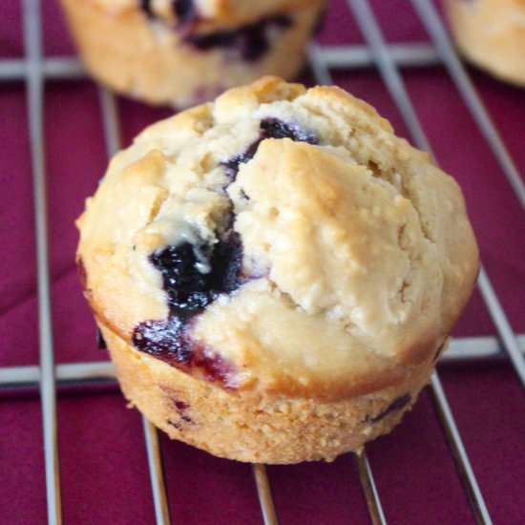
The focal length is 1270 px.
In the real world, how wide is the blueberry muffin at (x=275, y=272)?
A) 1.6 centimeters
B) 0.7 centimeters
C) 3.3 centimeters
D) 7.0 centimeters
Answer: D) 7.0 centimeters
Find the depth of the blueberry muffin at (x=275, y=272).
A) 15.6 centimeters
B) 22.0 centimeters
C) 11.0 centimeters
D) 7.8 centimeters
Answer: B) 22.0 centimeters
